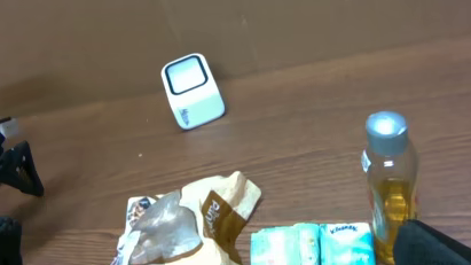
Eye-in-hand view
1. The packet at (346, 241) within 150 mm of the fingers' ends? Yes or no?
No
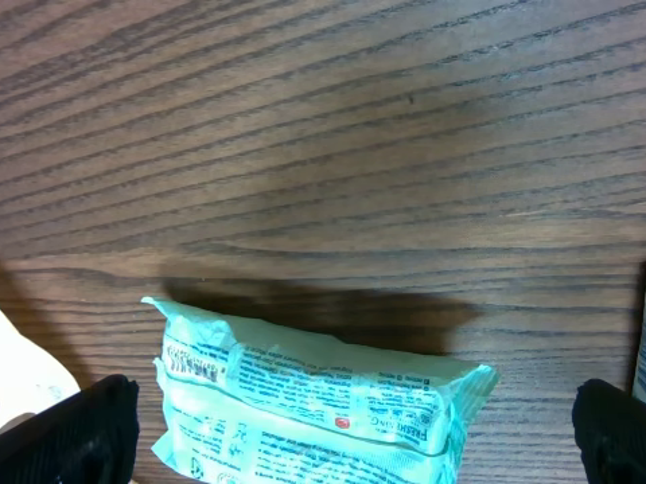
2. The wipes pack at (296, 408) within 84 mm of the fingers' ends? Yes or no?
Yes
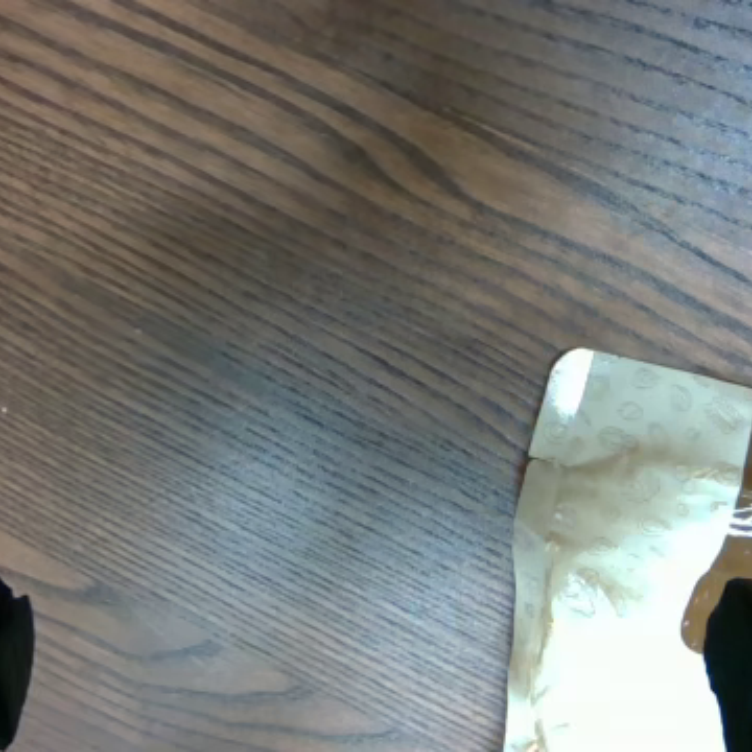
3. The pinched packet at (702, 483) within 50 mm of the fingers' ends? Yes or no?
No
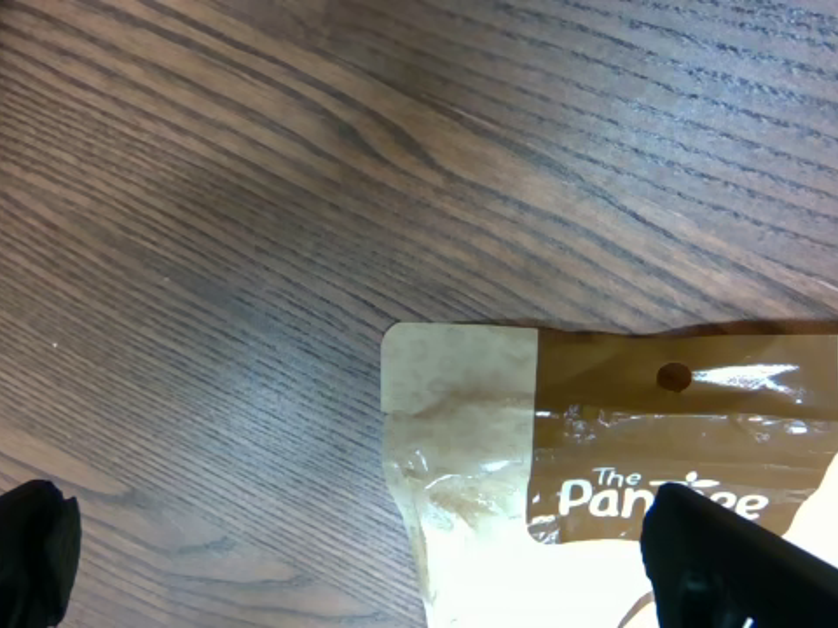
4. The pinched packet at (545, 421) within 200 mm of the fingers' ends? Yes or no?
Yes
